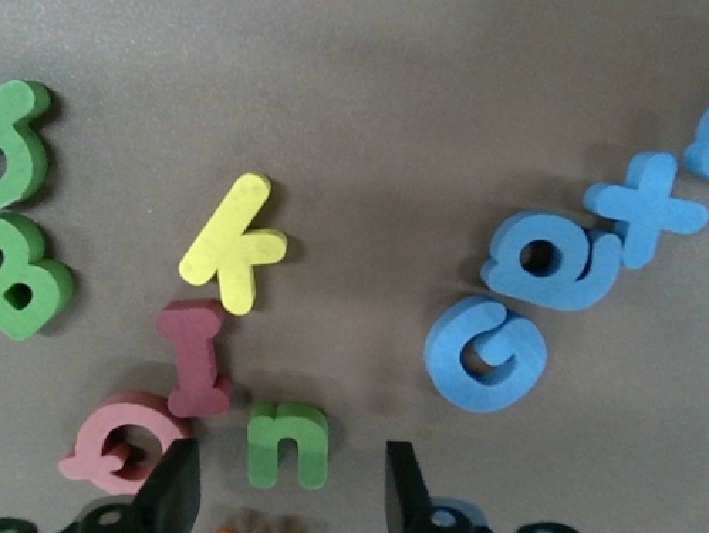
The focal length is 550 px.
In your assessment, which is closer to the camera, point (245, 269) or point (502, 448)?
point (245, 269)

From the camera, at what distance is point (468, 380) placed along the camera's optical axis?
0.504 ft

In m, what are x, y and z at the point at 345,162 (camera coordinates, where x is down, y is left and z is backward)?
(-0.027, 0.002, -0.145)

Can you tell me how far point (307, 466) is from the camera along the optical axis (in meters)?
0.158

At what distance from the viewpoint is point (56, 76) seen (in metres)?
0.135

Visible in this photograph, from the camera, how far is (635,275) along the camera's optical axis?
6.21 inches

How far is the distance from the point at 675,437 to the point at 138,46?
0.189 meters

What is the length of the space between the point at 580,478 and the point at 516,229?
0.282 feet

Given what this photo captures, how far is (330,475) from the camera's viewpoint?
0.168 metres

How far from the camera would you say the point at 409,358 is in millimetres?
160

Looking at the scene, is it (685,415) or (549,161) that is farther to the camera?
(685,415)

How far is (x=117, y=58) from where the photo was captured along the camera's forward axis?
0.135 metres

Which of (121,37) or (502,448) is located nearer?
(121,37)

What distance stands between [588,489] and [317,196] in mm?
125

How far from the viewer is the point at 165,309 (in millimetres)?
145

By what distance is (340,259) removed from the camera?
15.1 cm

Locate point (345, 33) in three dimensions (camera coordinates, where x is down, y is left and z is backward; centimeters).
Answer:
(-5.7, 0.2, -13.7)

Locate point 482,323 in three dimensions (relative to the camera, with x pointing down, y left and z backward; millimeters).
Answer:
(15, -34, -149)

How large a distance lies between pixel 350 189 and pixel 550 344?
0.241 ft

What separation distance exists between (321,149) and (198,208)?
1.43 inches

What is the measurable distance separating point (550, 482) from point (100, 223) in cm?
15.4
